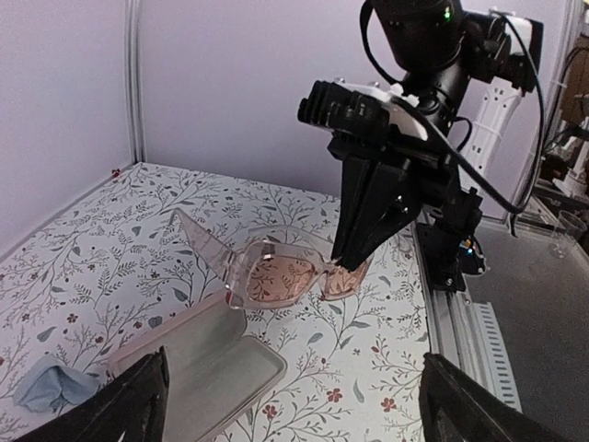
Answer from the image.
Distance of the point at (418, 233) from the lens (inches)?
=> 23.5
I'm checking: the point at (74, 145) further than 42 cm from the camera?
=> Yes
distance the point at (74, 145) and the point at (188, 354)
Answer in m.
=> 0.562
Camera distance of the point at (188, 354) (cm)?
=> 29.7
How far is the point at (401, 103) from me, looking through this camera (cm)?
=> 16.0
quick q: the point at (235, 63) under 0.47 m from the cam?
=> No
